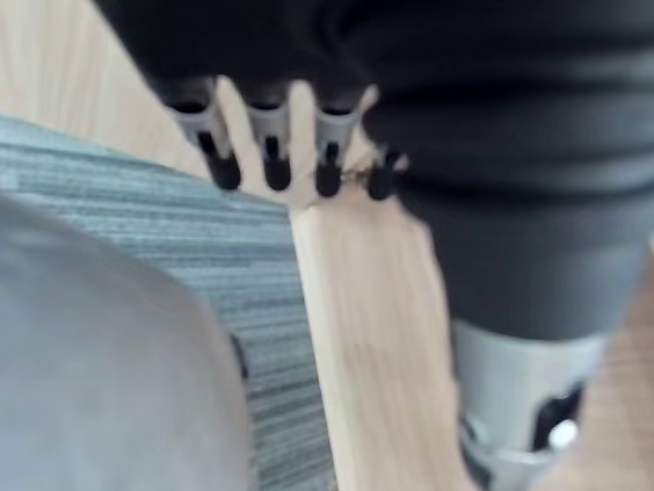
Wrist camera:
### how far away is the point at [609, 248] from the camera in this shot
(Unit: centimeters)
4.6 cm

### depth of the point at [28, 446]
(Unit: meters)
0.057 m

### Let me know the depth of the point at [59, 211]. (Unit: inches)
16.8 in

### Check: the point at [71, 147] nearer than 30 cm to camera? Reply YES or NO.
NO

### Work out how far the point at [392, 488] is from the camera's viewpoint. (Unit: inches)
19.0 in

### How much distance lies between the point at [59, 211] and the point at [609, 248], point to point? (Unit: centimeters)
52.4 cm

